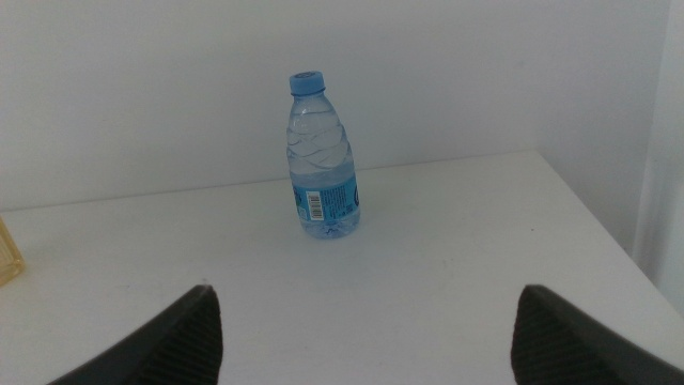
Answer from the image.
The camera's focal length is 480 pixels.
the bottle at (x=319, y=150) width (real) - 62 mm
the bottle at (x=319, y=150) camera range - 451 mm
